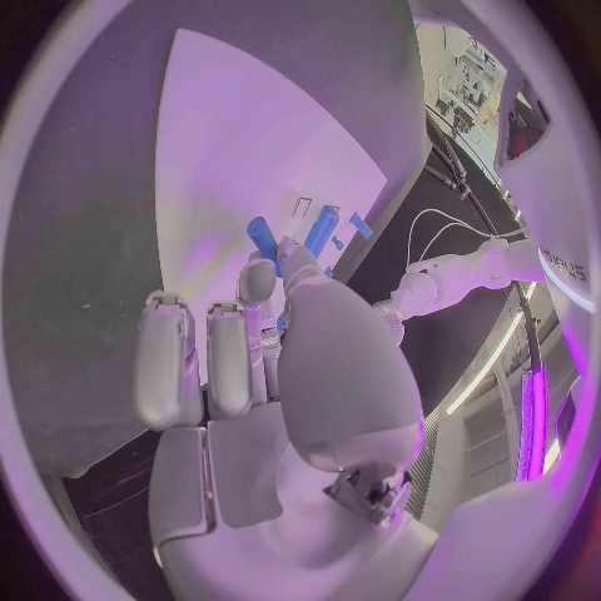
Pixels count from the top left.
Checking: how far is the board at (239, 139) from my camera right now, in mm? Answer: Around 83 millimetres.
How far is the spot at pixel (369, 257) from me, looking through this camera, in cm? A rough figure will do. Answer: Around 75 centimetres.
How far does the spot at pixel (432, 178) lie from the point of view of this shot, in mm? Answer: Around 496 millimetres.
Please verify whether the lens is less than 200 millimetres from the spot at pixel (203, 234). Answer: Yes.
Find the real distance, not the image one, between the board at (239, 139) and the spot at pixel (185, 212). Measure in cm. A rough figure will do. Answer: Around 5 centimetres.
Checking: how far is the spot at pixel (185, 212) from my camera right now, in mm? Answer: Around 89 millimetres.
